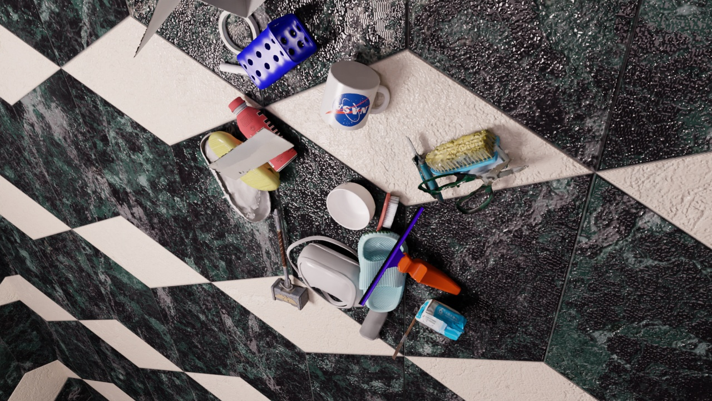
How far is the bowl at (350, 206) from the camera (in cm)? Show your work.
Edge pixels: (326, 206), (375, 206)
True size across the view ≈ 10.6 cm
Apparent size = 375 - 326 = 49 px
Focal length ≈ 510 px
Distance = focal length × true size / apparent size = 510 × 10.6 / 49 = 110.3 cm
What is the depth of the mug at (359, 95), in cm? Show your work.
Edge pixels: (322, 99), (390, 98)
True size across the view ≈ 12.4 cm
Apparent size = √((390 - 322)² + (99 - 98)²) = 68 px
Distance = focal length × true size / apparent size = 510 × 12.4 / 68 = 93.0 cm
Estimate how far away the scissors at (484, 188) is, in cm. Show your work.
Edge pixels: (419, 184), (525, 168)
True size across the view ≈ 19.2 cm
Apparent size = √((525 - 419)² + (184 - 168)²) = 107 px
Distance = focal length × true size / apparent size = 510 × 19.2 / 107 = 91.5 cm
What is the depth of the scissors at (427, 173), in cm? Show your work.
Edge pixels: (406, 137), (442, 201)
True size across the view ≈ 14.1 cm
Apparent size = √((442 - 406)² + (201 - 137)²) = 73 px
Distance = focal length × true size / apparent size = 510 × 14.1 / 73 = 98.5 cm
